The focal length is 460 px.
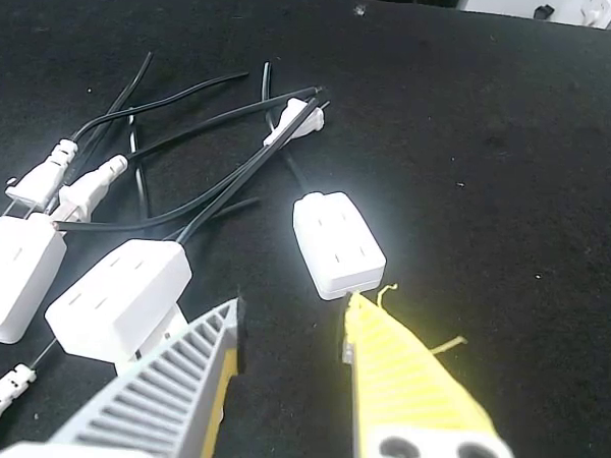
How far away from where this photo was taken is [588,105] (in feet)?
1.084

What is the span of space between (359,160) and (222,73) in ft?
0.381

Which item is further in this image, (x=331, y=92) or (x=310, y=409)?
(x=331, y=92)

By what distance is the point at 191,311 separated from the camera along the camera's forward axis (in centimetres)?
20.6

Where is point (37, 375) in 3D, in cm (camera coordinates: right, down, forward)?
(-10.8, 5.9, 18.3)

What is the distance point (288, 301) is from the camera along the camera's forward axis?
21.4 centimetres

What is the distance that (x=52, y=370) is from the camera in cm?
18.5

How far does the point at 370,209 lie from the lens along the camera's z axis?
0.253 metres

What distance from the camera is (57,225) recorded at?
0.207 metres

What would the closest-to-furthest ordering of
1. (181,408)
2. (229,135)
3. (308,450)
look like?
(181,408)
(308,450)
(229,135)

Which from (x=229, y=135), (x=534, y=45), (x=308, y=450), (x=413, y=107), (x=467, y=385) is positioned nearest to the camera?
(x=308, y=450)

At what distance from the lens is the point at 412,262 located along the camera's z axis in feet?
0.769

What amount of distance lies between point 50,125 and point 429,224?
225 mm

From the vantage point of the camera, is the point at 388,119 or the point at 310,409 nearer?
the point at 310,409

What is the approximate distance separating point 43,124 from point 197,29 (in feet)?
0.451

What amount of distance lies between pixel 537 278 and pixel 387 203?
8.2 cm

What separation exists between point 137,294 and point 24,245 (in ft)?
0.223

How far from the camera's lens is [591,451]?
18.8 centimetres

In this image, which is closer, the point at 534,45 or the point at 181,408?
the point at 181,408

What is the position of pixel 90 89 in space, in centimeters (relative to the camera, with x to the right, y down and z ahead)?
(-13.7, -8.9, 29.0)

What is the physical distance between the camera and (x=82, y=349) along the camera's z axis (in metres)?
0.160

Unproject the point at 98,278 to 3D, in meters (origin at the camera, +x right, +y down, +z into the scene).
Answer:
(-0.077, 0.018, 0.171)

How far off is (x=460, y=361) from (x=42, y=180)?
21.4 centimetres
